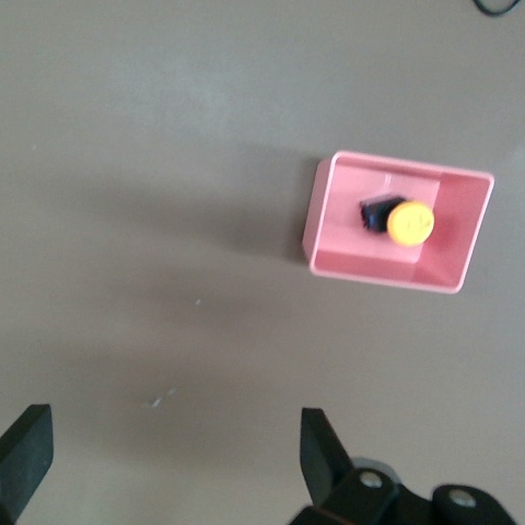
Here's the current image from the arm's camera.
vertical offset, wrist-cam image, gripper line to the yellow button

7.5 cm up

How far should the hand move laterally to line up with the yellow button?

18.4 cm right

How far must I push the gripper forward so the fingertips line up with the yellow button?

20.2 cm

